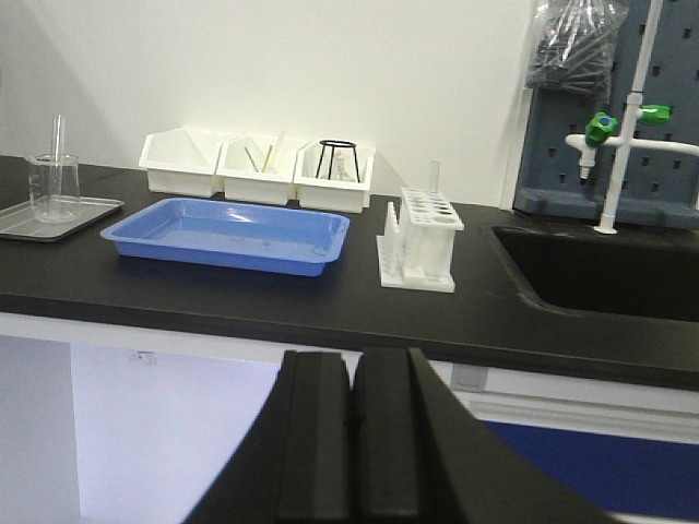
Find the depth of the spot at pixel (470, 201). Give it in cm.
130.2 cm
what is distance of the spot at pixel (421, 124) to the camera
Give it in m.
1.261 m
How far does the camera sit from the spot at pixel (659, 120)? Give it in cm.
105.1 cm
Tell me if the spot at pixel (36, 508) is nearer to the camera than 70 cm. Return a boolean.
false
